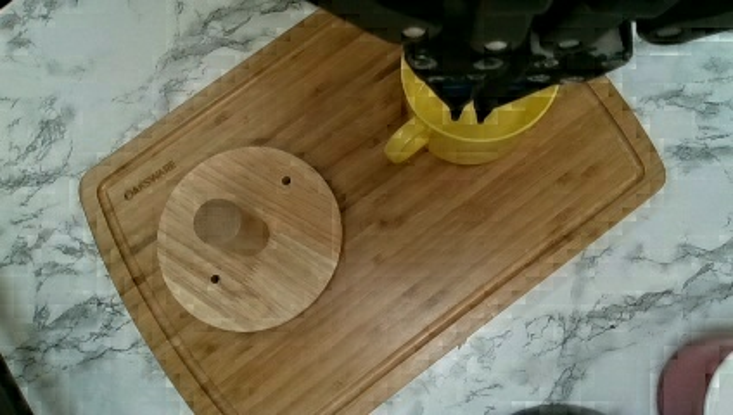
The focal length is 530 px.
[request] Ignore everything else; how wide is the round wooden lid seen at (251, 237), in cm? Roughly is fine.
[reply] 14 centimeters
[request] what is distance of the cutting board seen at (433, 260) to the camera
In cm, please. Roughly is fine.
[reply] 42 centimeters
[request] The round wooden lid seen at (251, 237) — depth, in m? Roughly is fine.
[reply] 0.37 meters
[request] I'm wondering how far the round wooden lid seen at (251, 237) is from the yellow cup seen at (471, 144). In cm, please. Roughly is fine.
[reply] 17 centimeters
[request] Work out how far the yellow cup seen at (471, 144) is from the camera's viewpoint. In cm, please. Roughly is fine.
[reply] 37 centimeters
